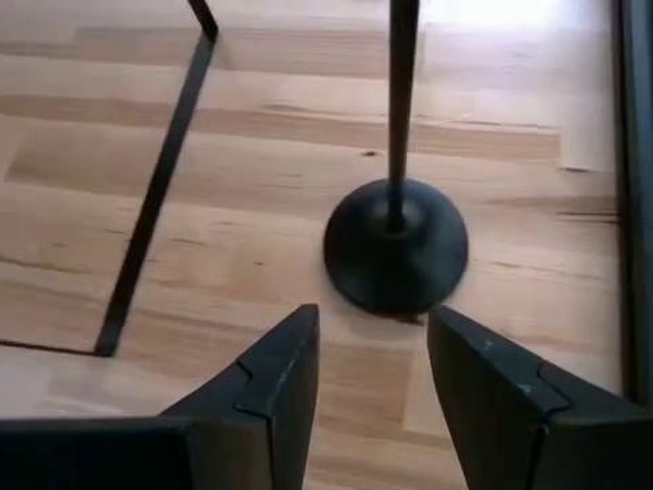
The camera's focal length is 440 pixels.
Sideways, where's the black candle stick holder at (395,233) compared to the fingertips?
16 mm right to line up with the black candle stick holder at (395,233).
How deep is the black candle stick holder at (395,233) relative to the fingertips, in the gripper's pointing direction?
Roughly 103 mm.
